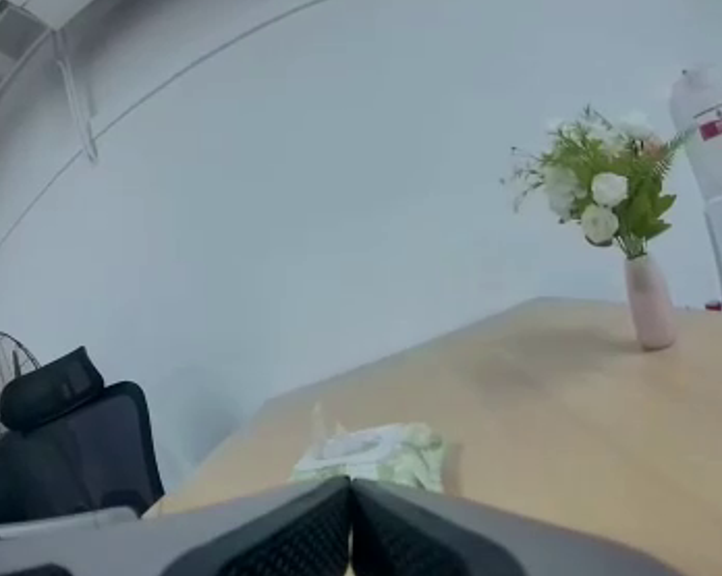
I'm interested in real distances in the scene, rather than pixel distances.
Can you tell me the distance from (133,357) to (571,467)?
1.427 m

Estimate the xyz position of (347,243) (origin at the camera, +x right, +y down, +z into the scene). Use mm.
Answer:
(-43, -142, 993)

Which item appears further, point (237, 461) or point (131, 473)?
point (131, 473)

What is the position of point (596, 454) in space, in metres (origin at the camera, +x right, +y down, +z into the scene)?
(0.205, 0.138, 0.208)

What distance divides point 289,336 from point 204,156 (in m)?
0.736

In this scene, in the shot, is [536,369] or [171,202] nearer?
[536,369]

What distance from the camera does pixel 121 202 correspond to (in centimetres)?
110.5

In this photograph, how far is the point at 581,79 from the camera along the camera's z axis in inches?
35.48

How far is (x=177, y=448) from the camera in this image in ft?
3.515

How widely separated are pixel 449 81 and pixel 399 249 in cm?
60.7

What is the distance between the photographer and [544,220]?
919 mm

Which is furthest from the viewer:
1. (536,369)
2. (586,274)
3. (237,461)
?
(586,274)

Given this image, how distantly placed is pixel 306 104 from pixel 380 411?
1013mm

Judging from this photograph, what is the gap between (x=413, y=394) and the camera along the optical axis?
21.54 inches

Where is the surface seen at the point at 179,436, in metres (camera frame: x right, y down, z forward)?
(-0.741, 0.583, 1.070)

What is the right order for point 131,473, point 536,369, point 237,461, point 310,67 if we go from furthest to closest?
1. point 310,67
2. point 131,473
3. point 237,461
4. point 536,369

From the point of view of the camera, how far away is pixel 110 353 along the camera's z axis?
1109 mm

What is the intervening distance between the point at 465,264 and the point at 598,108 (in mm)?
771

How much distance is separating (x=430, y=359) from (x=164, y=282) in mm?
991

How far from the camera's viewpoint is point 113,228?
1.109 m

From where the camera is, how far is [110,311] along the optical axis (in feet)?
3.639

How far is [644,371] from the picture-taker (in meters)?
0.286

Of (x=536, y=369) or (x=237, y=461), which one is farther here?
(x=237, y=461)
